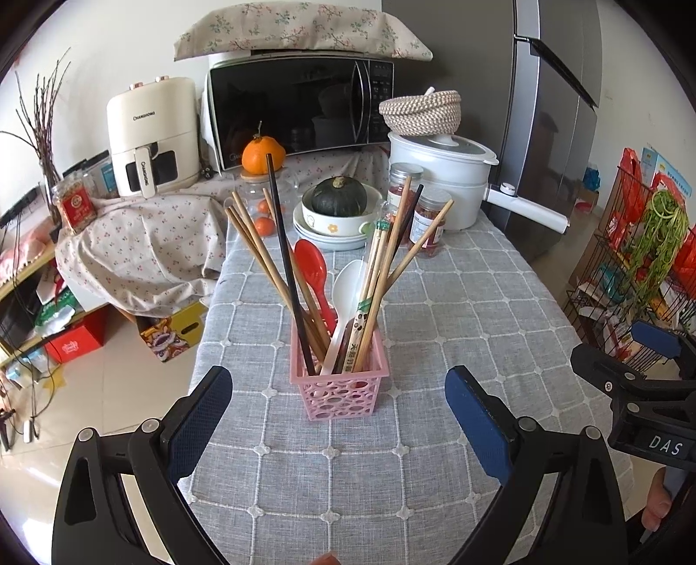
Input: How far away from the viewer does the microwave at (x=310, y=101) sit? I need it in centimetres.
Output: 49.7 cm.
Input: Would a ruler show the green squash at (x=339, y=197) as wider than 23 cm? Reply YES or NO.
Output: NO
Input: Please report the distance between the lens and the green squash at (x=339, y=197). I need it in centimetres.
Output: The green squash at (x=339, y=197) sits about 43.5 cm away.
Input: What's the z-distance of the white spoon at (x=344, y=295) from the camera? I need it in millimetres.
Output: Maybe 241 mm.
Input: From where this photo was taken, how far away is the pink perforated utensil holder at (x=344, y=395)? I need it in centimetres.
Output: Somewhere near 22.8 cm.
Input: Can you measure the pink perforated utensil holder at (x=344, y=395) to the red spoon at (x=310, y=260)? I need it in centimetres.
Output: 12.6 cm or so.
